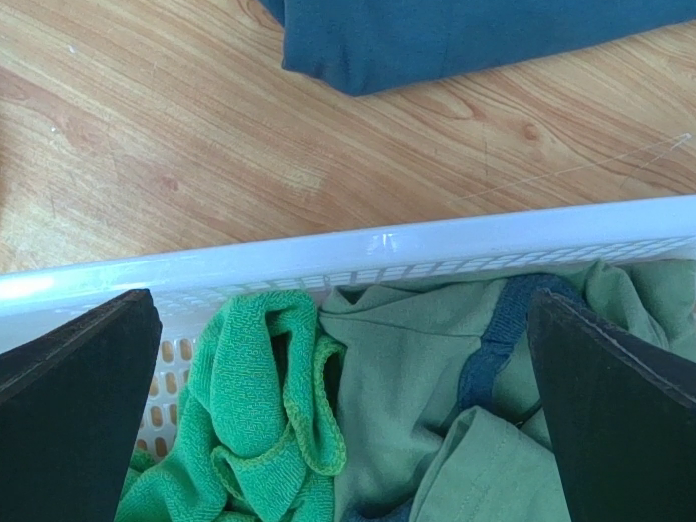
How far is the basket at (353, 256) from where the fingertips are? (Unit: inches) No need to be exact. 3
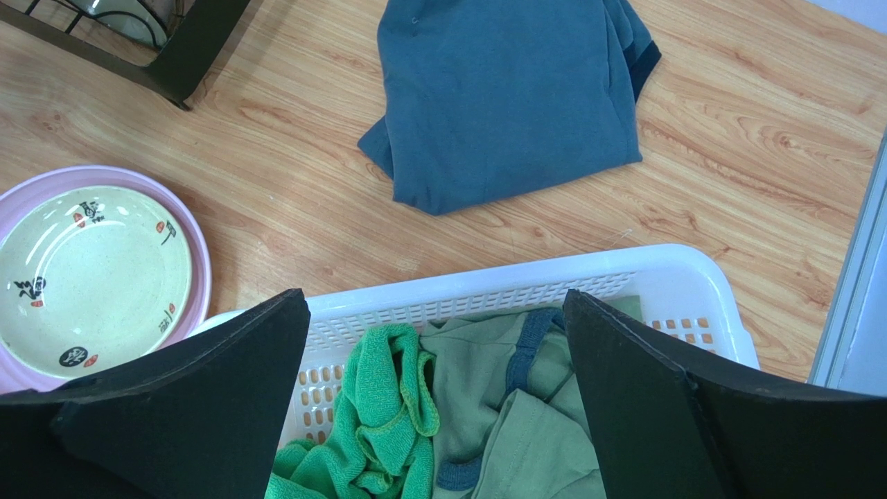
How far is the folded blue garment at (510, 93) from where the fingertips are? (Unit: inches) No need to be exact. 11
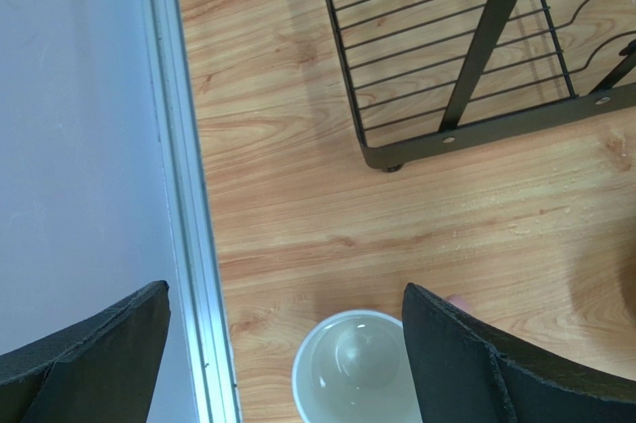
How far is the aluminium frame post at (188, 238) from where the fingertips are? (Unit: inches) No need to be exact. 12
